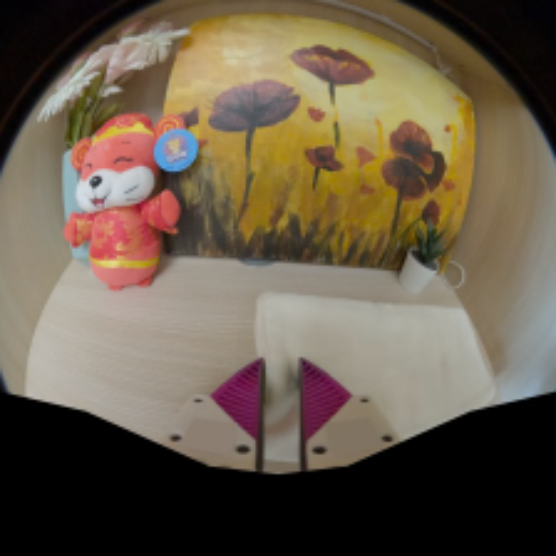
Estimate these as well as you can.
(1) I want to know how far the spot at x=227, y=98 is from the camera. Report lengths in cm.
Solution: around 17.8 centimetres
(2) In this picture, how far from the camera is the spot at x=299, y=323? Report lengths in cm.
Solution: around 23.1 centimetres
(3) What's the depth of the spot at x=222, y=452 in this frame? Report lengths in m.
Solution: around 0.061 metres
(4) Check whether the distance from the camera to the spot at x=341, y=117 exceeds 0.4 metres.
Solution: no
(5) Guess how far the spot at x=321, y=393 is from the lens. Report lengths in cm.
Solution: around 10.9 centimetres
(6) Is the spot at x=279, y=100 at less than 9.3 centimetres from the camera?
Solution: no
